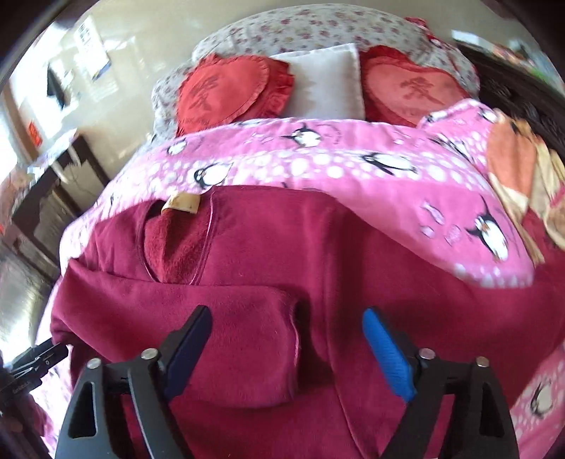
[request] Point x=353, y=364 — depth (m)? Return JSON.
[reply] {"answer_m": 0.114}
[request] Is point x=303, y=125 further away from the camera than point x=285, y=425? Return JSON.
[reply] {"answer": true}
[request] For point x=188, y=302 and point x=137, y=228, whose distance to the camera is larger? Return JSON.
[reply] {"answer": "point x=137, y=228"}
